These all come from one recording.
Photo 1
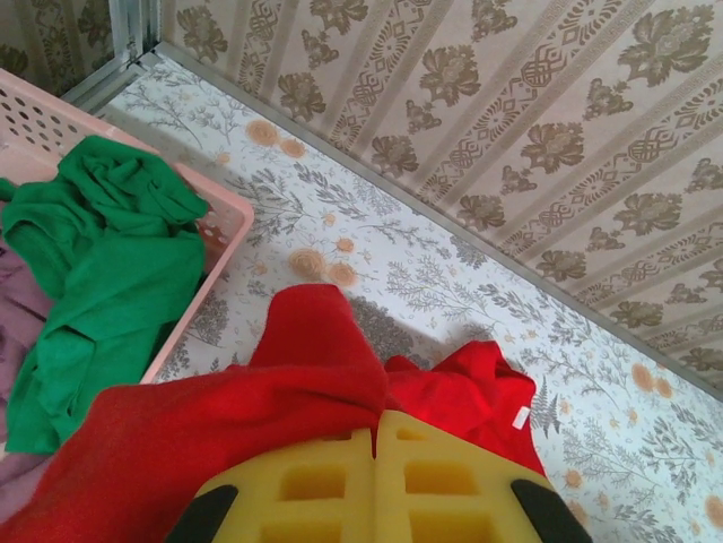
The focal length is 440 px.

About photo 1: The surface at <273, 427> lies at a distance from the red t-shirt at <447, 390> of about 35.9 centimeters.
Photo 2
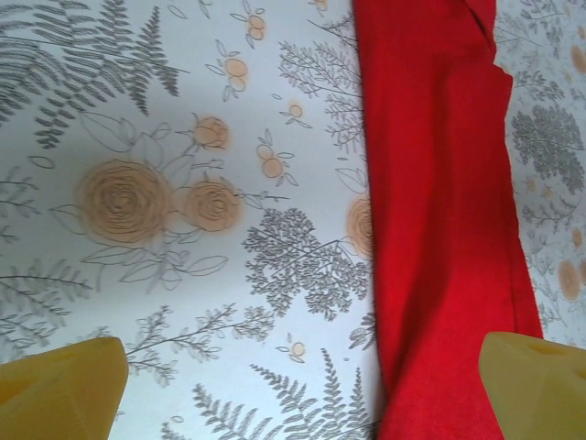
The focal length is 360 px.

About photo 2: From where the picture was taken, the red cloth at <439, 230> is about 24.9 centimeters away.
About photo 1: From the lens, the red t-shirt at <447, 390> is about 41.6 centimeters away.
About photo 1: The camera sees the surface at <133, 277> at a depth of 31.6 centimeters.
